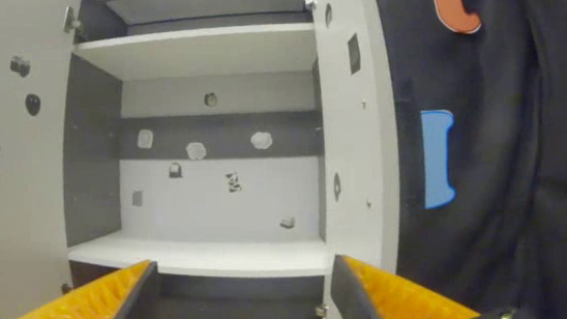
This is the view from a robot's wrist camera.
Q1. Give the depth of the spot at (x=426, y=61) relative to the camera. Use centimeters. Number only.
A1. 89.4

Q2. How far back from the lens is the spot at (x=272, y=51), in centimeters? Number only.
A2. 67.0

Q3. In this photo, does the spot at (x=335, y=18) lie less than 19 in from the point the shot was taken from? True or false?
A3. True

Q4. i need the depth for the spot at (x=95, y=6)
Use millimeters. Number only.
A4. 609

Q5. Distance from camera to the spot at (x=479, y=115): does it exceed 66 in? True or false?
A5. False

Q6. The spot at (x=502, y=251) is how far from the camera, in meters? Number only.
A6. 0.863

